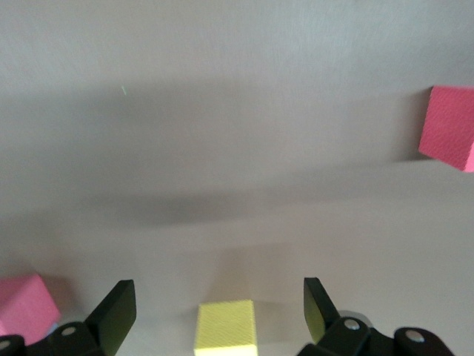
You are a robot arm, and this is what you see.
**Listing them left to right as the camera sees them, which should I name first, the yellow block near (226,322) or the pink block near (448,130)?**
the yellow block

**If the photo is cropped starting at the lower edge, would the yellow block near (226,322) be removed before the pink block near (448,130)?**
yes

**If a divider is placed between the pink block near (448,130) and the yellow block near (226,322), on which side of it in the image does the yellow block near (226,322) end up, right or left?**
left

